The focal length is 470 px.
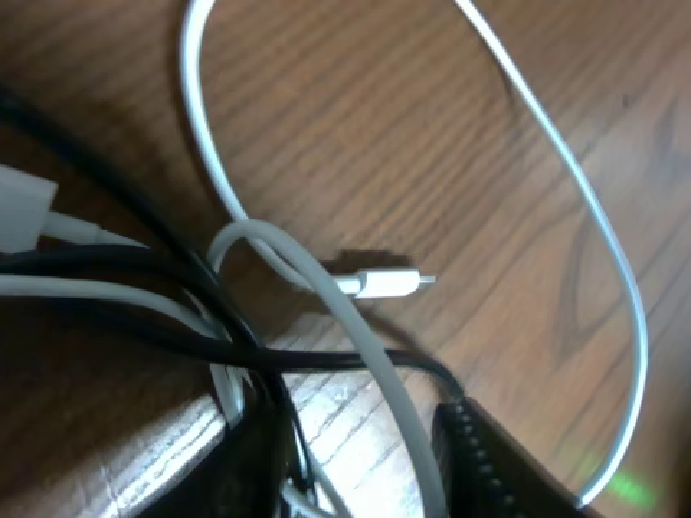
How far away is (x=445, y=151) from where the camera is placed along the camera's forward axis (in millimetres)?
135

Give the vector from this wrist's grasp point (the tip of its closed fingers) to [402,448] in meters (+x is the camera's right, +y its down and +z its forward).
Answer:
(0.014, 0.023, 0.044)

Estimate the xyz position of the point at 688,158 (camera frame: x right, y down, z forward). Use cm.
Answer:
(16.3, -4.8, 21.4)

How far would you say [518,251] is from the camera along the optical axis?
0.515 ft

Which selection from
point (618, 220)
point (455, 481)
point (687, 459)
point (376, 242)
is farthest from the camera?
point (687, 459)

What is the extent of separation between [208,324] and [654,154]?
19.9cm

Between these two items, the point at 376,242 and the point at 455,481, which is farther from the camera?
the point at 376,242

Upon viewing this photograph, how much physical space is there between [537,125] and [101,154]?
131mm

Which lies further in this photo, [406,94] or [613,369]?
[613,369]

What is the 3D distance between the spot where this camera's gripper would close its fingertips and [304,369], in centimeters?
1.6

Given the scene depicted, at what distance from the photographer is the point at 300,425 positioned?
119mm

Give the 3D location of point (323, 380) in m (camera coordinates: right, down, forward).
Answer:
(-0.006, 0.032, 0.122)

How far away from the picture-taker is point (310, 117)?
11.2 centimetres

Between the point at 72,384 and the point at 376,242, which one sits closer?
the point at 72,384

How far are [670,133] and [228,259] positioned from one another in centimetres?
20.5

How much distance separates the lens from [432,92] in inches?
5.14

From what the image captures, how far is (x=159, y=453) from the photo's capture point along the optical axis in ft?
0.33

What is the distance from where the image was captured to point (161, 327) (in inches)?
3.66

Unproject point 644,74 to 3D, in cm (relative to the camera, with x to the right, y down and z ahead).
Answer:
(12.3, -7.6, 18.6)

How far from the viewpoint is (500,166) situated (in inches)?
5.83

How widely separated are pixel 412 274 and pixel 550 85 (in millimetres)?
88

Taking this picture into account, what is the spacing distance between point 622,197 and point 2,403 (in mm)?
210

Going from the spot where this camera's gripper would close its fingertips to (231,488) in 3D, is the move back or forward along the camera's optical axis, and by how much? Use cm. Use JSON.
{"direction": "back", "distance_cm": 3.4}

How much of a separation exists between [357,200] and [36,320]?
0.242 ft

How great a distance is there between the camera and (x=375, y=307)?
12.8 centimetres

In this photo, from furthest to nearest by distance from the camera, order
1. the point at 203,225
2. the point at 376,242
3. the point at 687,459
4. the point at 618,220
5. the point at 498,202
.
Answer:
the point at 687,459 → the point at 618,220 → the point at 498,202 → the point at 376,242 → the point at 203,225

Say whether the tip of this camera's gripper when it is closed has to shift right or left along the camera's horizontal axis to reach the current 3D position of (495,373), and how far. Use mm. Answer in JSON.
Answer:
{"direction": "right", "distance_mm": 49}
